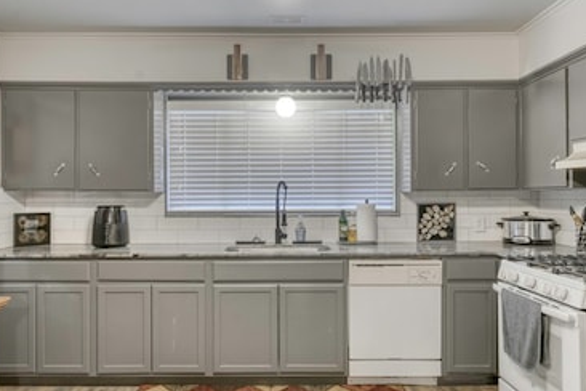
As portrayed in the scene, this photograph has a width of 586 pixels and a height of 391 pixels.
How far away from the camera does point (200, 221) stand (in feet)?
13.4

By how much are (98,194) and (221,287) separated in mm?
1394

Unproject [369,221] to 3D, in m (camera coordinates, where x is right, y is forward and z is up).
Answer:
(0.58, 3.82, -0.20)

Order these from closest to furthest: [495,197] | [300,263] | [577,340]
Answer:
[577,340]
[300,263]
[495,197]

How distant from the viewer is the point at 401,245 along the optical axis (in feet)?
12.3

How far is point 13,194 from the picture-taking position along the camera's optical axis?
4007mm

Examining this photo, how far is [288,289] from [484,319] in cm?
133

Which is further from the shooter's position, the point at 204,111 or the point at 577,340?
the point at 204,111

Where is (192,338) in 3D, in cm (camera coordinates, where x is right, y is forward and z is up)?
(-67, 342, -96)

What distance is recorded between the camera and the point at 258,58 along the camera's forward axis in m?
3.92

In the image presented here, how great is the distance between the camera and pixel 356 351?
11.1 ft

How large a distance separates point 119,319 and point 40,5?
83.3 inches

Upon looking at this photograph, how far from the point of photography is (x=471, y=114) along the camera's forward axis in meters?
3.80

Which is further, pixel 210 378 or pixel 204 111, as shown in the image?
pixel 204 111

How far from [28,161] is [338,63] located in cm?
245

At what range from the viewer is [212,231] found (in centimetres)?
407

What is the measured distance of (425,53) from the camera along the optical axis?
3876mm

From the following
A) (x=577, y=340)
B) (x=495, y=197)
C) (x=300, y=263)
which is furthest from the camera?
(x=495, y=197)

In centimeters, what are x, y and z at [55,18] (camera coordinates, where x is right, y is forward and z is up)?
(-164, 358, 123)

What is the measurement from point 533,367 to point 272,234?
2.17 metres

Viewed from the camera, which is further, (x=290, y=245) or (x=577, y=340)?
(x=290, y=245)

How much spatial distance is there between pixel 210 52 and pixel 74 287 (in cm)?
197

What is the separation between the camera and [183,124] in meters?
4.11
